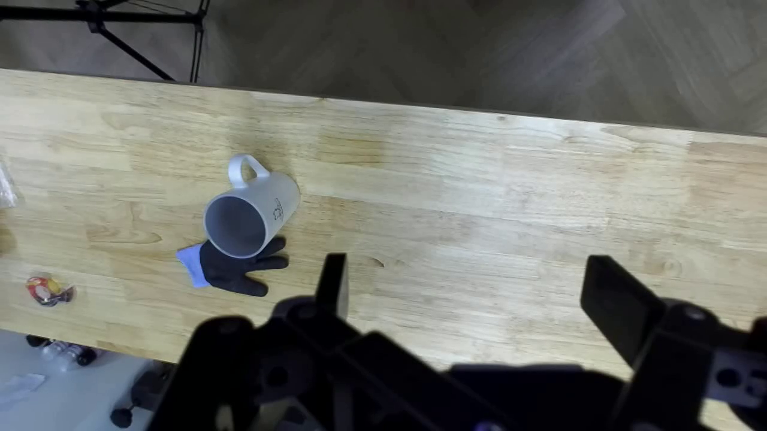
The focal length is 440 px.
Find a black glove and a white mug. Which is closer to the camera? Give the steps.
Black glove: pixel (225, 268), depth ≈ 70.1 cm
White mug: pixel (235, 213), depth ≈ 59.7 cm
Compare the depths: 59.7 < 70.1
Closer to the camera: white mug
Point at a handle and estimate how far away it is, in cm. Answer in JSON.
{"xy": [241, 157], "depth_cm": 53.6}
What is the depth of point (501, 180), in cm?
57.5
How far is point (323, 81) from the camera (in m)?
1.263
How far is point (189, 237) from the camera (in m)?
0.709
